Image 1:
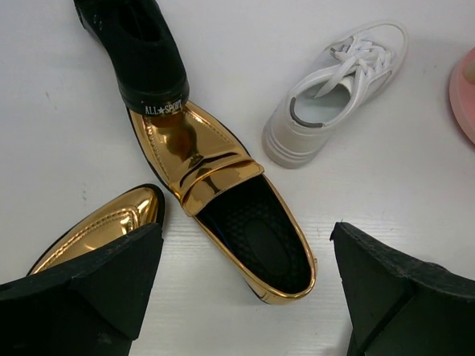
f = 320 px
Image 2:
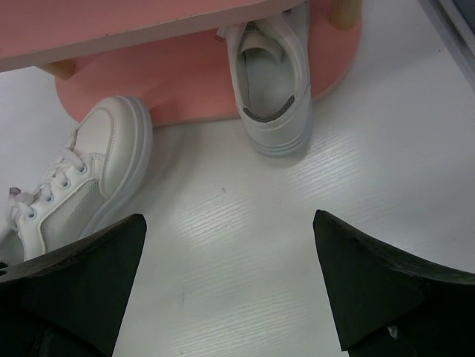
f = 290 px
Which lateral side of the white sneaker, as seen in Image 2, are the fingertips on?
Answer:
right
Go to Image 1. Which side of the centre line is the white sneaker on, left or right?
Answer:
right
